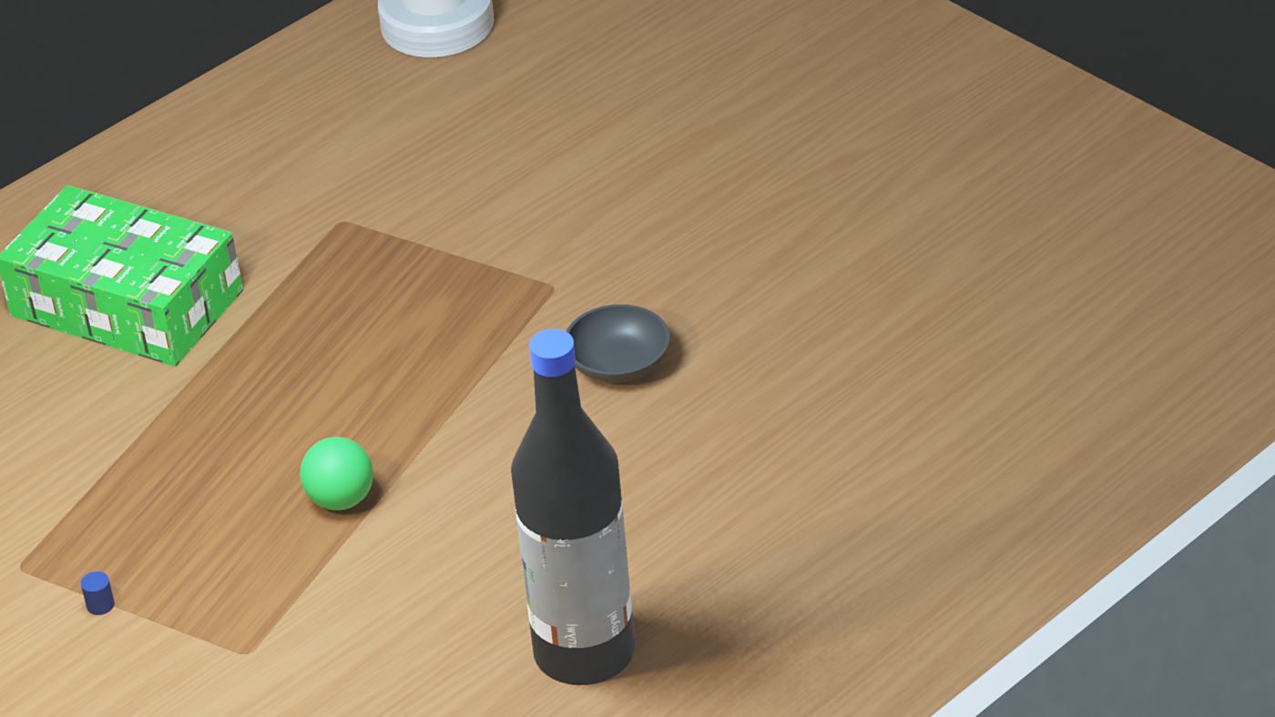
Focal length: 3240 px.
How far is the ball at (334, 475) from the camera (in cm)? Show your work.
True size ≈ 5.5 cm
Endpoints: (311, 499), (362, 448)
Size in pixels = sqrt((362 - 311)^2 + (499 - 448)^2) = 72 px
Depth = focal length * true size / size in pixels = 3240 * 5.5 / 72 = 247.5 cm
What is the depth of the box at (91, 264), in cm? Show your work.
True size ≈ 18.7 cm
Endpoints: (12, 240), (227, 307)
Size in pixels = sqrt((227 - 12)^2 + (307 - 240)^2) = 225 px
Depth = focal length * true size / size in pixels = 3240 * 18.7 / 225 = 269.3 cm
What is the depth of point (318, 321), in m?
2.706
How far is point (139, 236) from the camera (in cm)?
270.2
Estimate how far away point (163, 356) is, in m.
2.671
